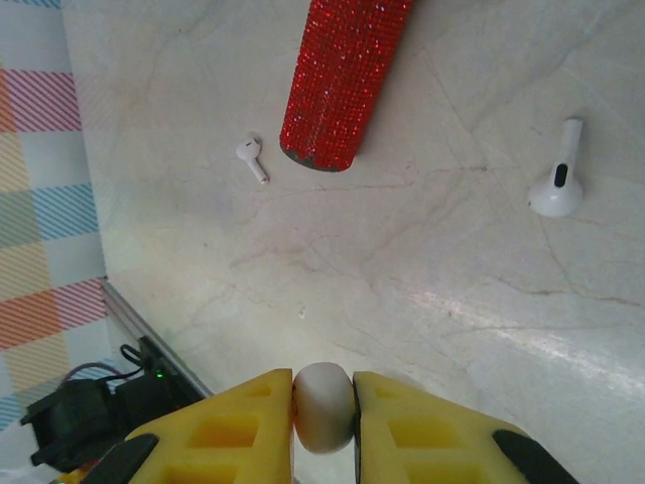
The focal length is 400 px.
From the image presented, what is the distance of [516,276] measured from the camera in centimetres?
16.0

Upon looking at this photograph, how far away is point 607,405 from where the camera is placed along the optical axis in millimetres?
145

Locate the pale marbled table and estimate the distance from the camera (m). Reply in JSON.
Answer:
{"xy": [453, 291], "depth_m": 0.183}

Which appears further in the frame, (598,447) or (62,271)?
(62,271)

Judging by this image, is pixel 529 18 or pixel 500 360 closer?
pixel 529 18

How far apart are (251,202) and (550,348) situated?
0.210 metres

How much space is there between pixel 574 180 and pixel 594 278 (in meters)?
0.036

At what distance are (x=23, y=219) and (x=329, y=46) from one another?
66.1 cm

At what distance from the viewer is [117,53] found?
42.5 centimetres

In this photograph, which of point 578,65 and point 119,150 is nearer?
point 578,65

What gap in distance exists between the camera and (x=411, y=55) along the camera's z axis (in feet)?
0.566

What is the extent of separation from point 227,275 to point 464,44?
0.257 meters

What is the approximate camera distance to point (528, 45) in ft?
0.455

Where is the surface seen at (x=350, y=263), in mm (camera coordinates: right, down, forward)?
(19, 12, 229)

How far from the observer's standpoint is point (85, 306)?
28.38 inches

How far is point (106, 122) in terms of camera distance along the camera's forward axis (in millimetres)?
501

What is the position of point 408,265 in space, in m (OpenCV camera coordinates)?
(0.046, 0.011, 0.198)

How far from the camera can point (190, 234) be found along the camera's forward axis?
0.383 meters
